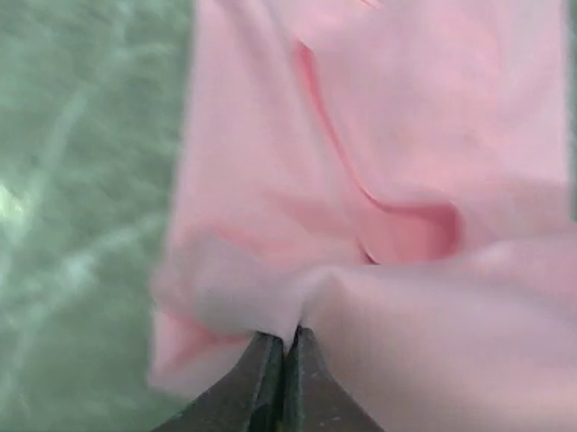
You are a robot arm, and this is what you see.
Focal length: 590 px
Input: From the camera, how far is the surface at (339,297) (millimeters)?
Output: About 161 mm
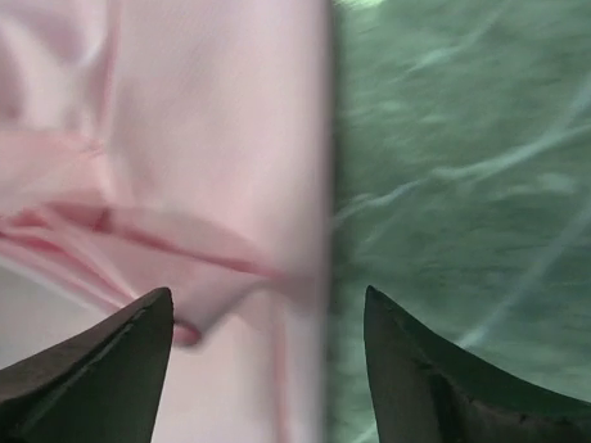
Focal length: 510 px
Input: From the camera, how far is the surface at (513,361) (millimeters)?
Output: About 165 mm
